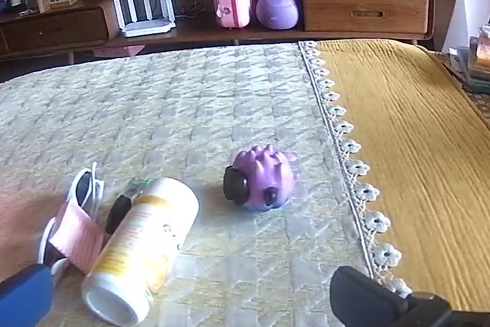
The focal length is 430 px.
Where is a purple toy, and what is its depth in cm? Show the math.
Position in the image: (258, 182)
Endpoints: (224, 177), (294, 177)
Size in the image = 294 - 224 = 70 px
True size ≈ 5.4 cm
Depth = focal length × true size / size in the image = 430 × 5.4 / 70 = 33.2 cm
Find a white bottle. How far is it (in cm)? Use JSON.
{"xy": [130, 270], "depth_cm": 25.0}
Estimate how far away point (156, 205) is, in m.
0.29
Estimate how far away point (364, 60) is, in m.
0.55
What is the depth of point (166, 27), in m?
1.83
